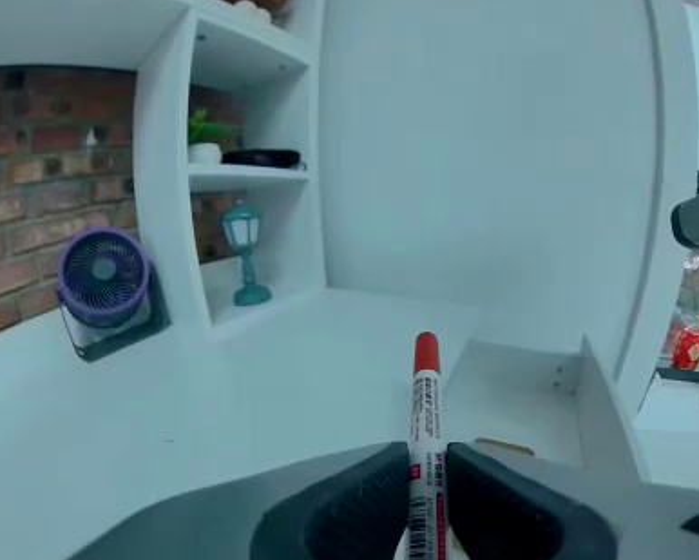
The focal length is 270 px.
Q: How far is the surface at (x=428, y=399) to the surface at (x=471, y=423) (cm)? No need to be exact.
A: They're about 30cm apart.
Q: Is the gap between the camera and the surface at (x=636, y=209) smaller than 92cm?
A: yep
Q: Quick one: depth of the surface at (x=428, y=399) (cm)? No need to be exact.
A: The depth is 12cm.
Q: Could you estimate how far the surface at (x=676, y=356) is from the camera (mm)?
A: That's 523mm.
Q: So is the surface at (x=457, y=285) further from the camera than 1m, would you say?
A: nope
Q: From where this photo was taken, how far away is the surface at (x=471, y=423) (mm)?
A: Estimated at 340mm.
